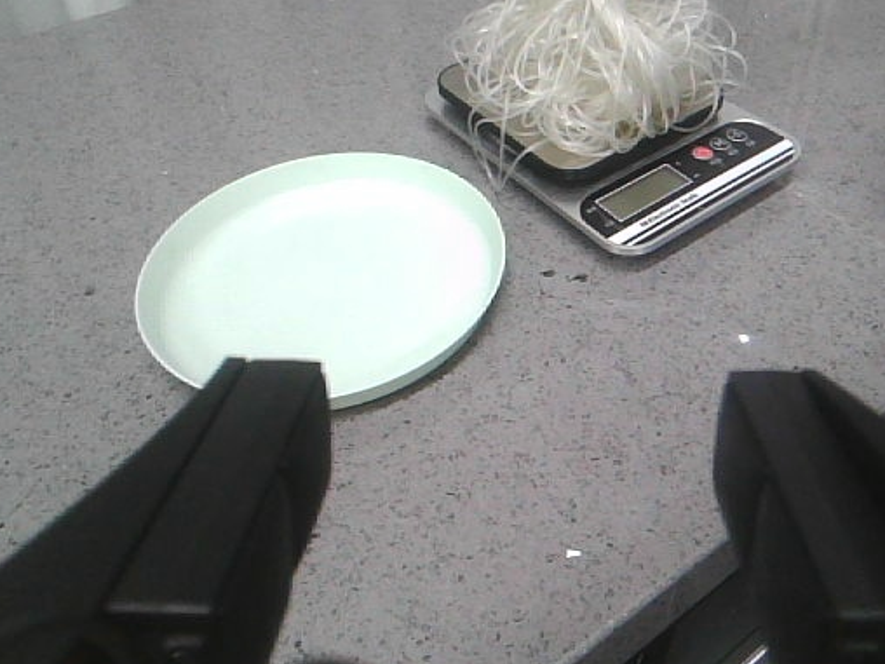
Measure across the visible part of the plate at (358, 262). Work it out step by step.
Physical span ≈ 18.0 cm
Edges: (153, 249), (490, 300)
Span in pixels = √((490 − 153)² + (300 − 249)²) = 341 px
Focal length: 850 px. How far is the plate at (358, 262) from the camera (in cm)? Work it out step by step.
Distance from the camera = focal length × physical span / span in pixels = 850 × 18.0 / 341 = 44.9 cm
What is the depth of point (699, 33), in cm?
48.7
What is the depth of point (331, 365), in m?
0.398
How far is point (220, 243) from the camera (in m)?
0.466
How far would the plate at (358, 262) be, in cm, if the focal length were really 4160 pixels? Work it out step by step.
Distance from the camera = focal length × physical span / span in pixels = 4160 × 18.0 / 341 = 219.6 cm
